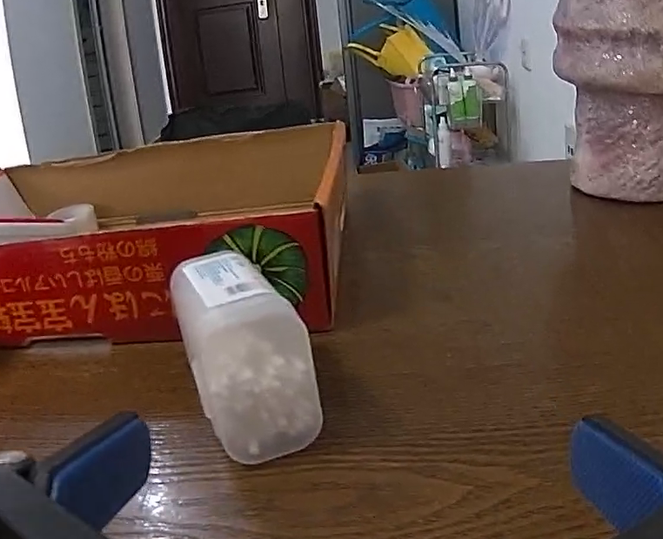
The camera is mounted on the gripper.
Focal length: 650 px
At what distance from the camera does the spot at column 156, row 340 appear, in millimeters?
361
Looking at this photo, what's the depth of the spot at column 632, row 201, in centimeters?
48.6
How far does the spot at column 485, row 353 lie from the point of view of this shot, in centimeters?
31.5
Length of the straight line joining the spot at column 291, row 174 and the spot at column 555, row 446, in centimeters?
35.9
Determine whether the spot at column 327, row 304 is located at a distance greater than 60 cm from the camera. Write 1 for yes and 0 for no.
0
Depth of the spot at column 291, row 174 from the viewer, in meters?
0.545
